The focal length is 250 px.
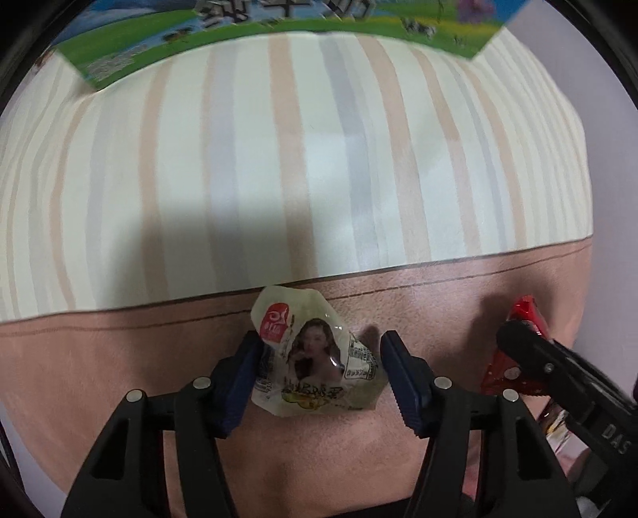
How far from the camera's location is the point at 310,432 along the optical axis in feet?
0.408

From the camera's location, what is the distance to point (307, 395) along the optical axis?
0.104 meters

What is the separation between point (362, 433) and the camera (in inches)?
5.12

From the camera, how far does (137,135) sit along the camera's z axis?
9.7cm

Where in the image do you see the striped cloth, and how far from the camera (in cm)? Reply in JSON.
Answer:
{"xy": [319, 179], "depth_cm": 11.3}

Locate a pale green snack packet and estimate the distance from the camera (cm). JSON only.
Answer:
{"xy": [315, 355], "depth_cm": 10.3}

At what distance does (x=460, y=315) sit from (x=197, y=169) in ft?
0.549

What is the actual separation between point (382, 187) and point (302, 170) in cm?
4.1

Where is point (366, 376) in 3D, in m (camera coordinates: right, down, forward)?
(0.022, 0.052, 0.109)

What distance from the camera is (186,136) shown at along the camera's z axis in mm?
103

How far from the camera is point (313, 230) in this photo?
11.4 cm

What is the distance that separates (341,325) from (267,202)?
0.217 feet

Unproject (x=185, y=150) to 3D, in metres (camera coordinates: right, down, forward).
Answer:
(-0.071, -0.063, 0.103)

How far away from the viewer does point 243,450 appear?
11.8 cm

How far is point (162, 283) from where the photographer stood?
10.4 cm

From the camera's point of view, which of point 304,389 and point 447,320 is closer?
point 304,389

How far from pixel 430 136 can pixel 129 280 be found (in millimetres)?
189
